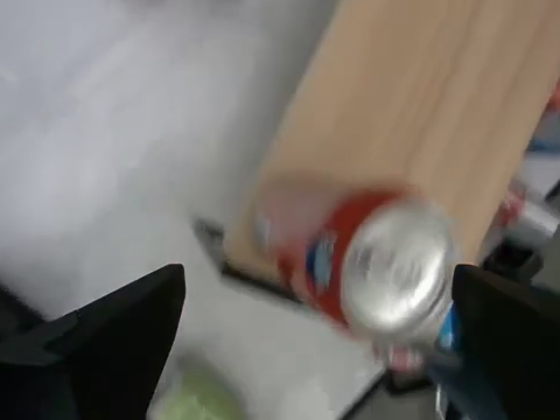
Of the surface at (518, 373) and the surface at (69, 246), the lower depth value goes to the surface at (518, 373).
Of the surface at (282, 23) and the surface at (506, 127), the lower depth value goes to the surface at (506, 127).
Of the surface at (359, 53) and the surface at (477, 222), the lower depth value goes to the surface at (359, 53).
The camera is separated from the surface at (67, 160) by 0.340 metres.
